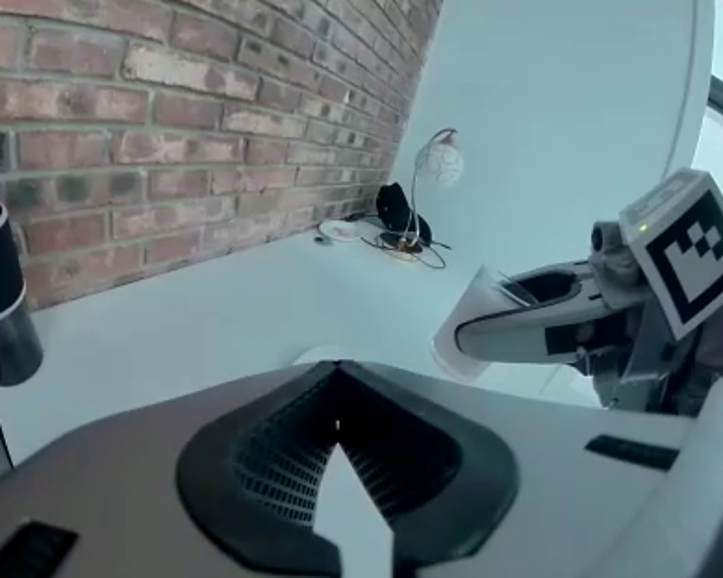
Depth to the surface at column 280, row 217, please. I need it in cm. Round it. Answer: about 67 centimetres
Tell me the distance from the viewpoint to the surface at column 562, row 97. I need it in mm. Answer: about 777 millimetres
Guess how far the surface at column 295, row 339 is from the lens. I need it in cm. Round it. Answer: about 44 centimetres
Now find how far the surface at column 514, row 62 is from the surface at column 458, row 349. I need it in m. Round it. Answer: about 1.20 metres
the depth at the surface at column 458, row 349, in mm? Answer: about 196 millimetres
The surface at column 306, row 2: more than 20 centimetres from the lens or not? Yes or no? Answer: yes
